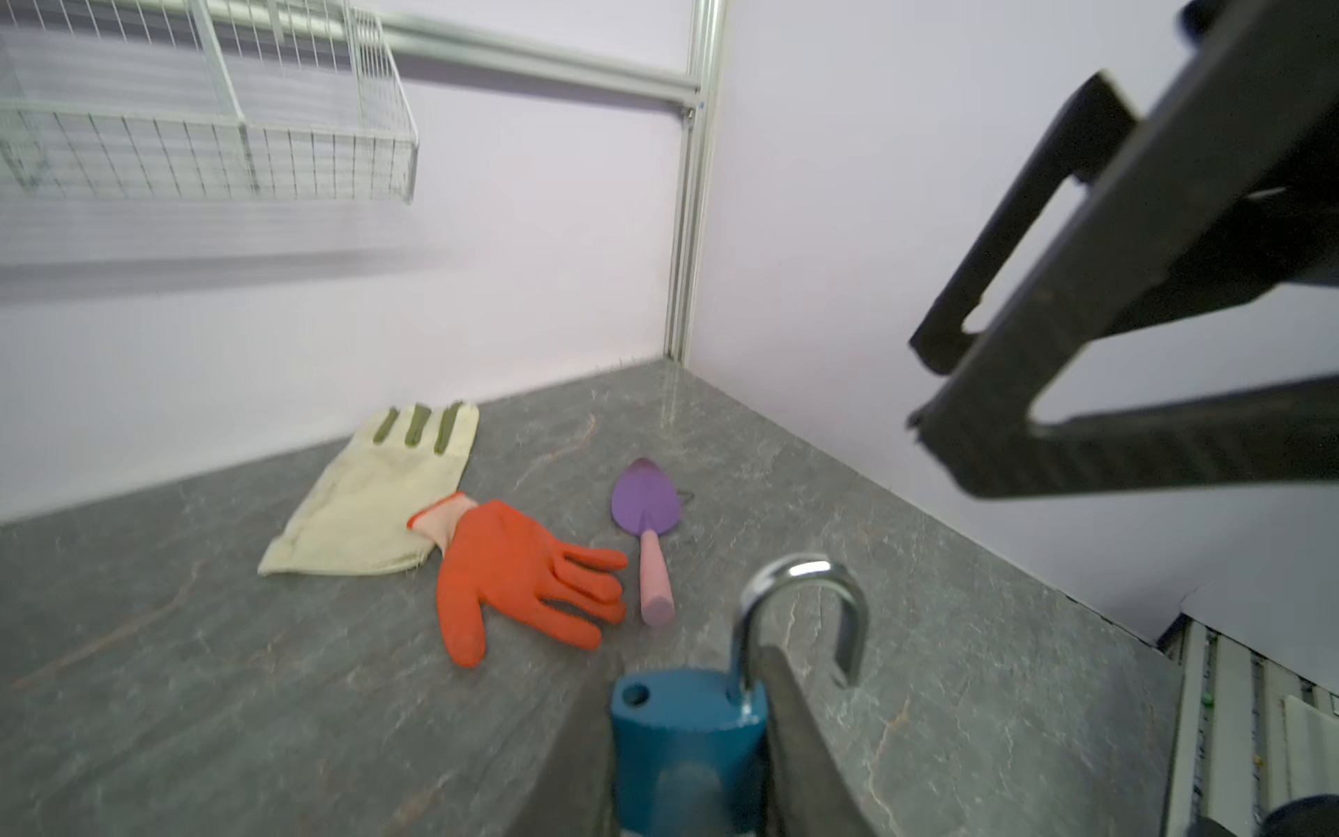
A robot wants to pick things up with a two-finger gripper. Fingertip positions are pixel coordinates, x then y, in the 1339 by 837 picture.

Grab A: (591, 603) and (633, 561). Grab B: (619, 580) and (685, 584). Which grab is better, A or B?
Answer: B

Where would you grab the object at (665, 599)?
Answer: [[630, 587], [673, 585]]

